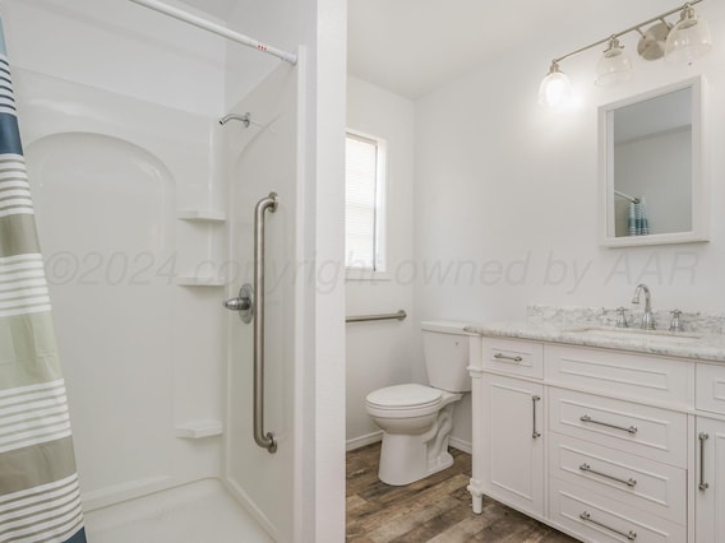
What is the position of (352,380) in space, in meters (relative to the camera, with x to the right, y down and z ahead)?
(-0.06, 0.70, 2.53)

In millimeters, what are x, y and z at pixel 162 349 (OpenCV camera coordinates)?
(-926, 364, 1837)

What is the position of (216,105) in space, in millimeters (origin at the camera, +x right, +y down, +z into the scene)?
(-742, -847, 2007)

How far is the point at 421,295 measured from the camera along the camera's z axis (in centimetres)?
282

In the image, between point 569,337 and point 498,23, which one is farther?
point 498,23

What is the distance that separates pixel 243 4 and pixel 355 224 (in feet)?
4.38

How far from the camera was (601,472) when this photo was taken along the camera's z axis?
140 cm

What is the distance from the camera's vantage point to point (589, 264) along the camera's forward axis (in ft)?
6.39

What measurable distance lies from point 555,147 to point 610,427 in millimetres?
1426

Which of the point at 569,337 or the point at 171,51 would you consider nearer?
the point at 569,337

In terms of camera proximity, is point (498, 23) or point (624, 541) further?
point (498, 23)

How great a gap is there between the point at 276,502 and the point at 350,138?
82.8 inches

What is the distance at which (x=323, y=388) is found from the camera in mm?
1296

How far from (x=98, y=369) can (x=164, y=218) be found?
0.71 metres

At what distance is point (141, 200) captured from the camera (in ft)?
5.90

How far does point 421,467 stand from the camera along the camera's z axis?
212 cm

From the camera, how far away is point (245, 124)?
1732 millimetres

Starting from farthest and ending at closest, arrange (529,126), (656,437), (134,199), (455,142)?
1. (455,142)
2. (529,126)
3. (134,199)
4. (656,437)

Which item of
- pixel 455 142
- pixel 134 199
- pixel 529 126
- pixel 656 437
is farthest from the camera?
pixel 455 142

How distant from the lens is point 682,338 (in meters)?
1.47

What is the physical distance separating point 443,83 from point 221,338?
7.17ft

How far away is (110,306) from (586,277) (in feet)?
7.35

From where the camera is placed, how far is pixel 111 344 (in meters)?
1.72
